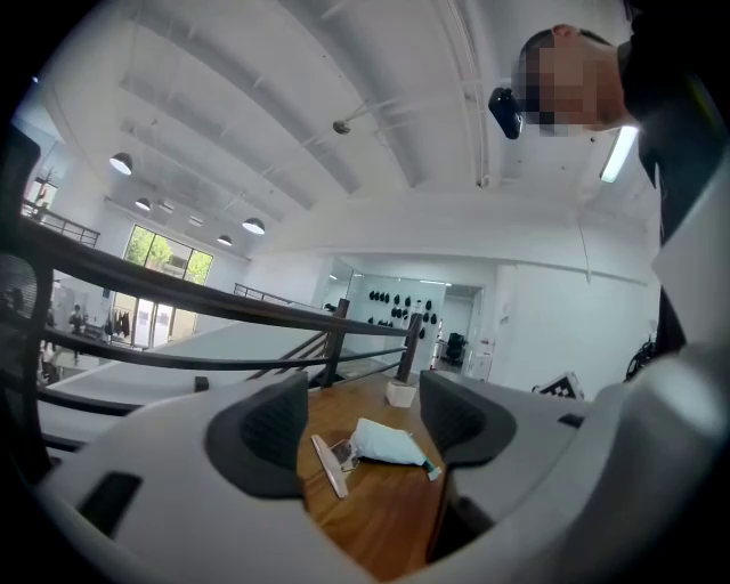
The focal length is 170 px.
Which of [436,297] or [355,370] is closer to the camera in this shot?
[355,370]

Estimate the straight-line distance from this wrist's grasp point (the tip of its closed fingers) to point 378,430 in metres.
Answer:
0.391

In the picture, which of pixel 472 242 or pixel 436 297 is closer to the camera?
pixel 472 242

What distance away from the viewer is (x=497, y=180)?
191.4 centimetres

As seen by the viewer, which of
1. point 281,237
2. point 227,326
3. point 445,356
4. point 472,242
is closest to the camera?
point 227,326

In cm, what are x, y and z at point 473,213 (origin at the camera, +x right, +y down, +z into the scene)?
(162.1, -112.2, 221.5)

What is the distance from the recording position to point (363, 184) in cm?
334.2

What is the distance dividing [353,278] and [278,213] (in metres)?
3.169

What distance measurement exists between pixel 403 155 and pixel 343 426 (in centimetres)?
325.3

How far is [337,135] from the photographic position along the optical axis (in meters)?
2.237

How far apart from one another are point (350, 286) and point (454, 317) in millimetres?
4134

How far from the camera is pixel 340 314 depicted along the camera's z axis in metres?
3.015

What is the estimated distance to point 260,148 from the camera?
8.480 ft

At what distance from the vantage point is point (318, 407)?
488mm

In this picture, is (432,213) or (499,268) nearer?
(432,213)

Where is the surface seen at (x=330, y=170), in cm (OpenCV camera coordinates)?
(-70.9, -232.3, 295.2)

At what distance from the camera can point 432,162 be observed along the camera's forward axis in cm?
231.2

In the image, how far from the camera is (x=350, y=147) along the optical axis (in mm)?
2459

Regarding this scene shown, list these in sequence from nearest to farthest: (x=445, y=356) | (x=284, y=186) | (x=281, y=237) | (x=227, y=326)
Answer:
(x=227, y=326)
(x=284, y=186)
(x=281, y=237)
(x=445, y=356)

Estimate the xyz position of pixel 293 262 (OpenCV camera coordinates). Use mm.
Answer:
(-1926, -673, 4323)

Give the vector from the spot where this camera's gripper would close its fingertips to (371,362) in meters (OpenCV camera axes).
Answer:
(0.116, 1.778, 3.921)

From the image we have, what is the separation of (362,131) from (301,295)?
11.235 ft

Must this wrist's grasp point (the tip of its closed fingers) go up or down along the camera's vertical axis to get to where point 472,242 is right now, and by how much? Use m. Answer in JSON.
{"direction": "up", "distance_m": 0.693}

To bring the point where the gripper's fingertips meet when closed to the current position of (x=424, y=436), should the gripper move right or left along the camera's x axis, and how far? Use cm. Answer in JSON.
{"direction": "right", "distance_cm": 17.7}

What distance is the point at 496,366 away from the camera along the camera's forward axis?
80.60 inches

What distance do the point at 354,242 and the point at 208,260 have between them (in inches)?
230.73

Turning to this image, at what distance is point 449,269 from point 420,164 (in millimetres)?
2436
